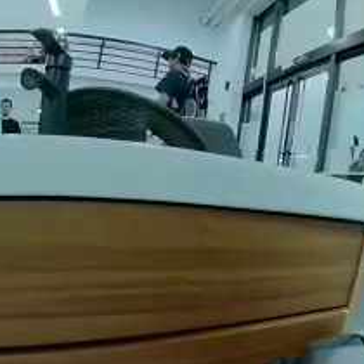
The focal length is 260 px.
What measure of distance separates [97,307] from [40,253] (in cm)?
3.7

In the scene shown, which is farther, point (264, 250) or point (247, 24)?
point (247, 24)

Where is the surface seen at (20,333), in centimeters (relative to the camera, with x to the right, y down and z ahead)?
(-8.4, 6.6, 10.9)

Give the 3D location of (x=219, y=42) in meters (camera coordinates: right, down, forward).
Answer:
(0.791, -3.561, 6.645)

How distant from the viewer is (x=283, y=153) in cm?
426.8

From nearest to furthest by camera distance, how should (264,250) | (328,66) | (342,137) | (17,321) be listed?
1. (17,321)
2. (264,250)
3. (342,137)
4. (328,66)

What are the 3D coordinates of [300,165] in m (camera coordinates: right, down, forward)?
(1.773, -0.323, 3.801)

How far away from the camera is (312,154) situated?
3570 mm

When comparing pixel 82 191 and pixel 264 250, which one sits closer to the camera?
pixel 82 191

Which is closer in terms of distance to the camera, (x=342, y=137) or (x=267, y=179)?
(x=267, y=179)

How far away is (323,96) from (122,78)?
4.255m

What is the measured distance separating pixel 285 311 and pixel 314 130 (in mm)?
4040

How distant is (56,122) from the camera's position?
40.7 cm

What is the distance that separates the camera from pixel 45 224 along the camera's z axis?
0.375ft

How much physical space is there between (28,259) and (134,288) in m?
0.051

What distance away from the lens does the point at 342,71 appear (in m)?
3.282

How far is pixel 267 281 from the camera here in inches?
5.73

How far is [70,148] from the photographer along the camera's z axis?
114 millimetres

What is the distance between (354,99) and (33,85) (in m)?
3.652

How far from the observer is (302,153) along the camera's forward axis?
12.552ft

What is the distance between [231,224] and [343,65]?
416.5 centimetres

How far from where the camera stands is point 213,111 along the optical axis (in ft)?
20.852

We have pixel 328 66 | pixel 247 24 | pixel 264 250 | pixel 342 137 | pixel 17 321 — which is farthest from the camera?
pixel 247 24
